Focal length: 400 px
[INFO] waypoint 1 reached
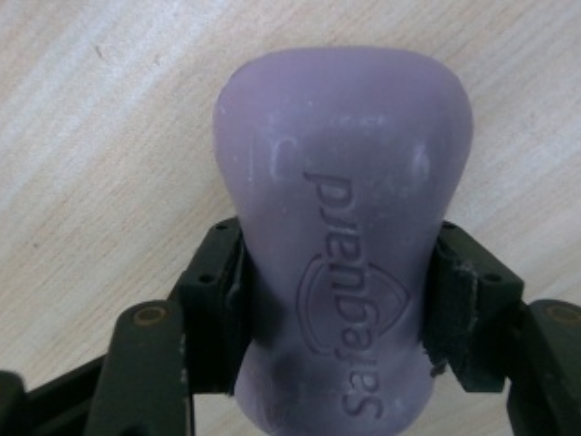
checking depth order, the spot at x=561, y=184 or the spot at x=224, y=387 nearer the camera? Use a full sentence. Of the spot at x=561, y=184 and the spot at x=224, y=387, the shallower in depth is the spot at x=224, y=387.
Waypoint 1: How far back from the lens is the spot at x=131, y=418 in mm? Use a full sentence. The spot at x=131, y=418 sits 49mm from the camera.
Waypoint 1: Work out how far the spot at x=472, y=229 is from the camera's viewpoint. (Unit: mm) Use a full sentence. From the lens, the spot at x=472, y=229 is about 107mm away.
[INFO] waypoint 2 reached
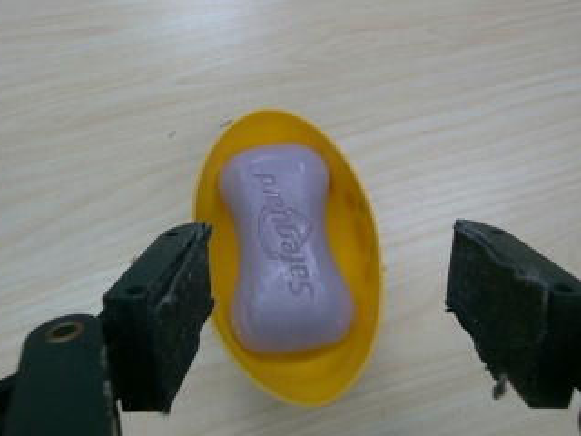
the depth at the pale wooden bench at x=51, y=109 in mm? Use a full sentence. The depth of the pale wooden bench at x=51, y=109 is 245mm.
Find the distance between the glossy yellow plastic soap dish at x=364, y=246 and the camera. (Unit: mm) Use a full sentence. The glossy yellow plastic soap dish at x=364, y=246 is at a depth of 180mm.
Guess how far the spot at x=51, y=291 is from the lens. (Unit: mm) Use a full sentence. The spot at x=51, y=291 has a depth from the camera of 210mm.
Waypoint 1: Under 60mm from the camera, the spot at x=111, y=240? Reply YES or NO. NO
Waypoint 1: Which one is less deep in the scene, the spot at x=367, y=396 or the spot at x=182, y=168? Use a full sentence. Weighing the spot at x=367, y=396 against the spot at x=182, y=168 for camera distance, the nearer is the spot at x=367, y=396.
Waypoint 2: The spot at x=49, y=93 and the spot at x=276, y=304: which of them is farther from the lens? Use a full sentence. For the spot at x=49, y=93 versus the spot at x=276, y=304, the deeper object is the spot at x=49, y=93.
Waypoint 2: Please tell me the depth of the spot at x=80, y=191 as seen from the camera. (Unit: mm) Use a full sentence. From the lens, the spot at x=80, y=191 is about 228mm away.
